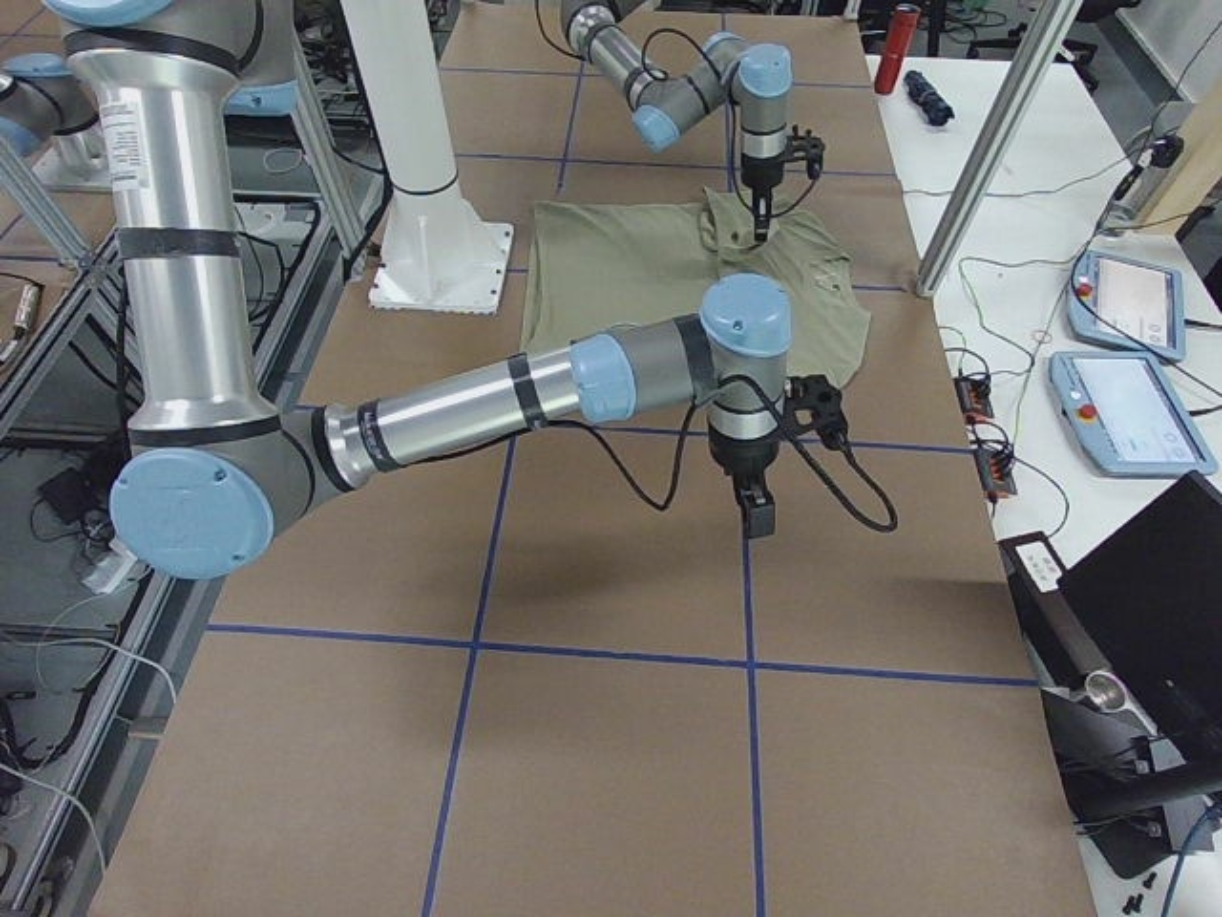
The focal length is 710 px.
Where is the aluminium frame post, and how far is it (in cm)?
(1049, 33), 102.1 cm
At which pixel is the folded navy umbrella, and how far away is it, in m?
(927, 96), 2.033 m
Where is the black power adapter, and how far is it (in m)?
(1033, 564), 1.137 m
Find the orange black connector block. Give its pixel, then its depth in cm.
(972, 390), 138.1 cm
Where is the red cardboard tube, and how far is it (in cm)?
(902, 31), 195.8 cm
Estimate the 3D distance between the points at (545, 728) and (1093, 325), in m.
1.388
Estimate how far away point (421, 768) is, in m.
0.933
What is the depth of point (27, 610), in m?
1.809
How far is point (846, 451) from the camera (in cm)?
68.4
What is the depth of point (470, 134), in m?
1.780
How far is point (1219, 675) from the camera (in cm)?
80.8
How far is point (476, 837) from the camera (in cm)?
88.7
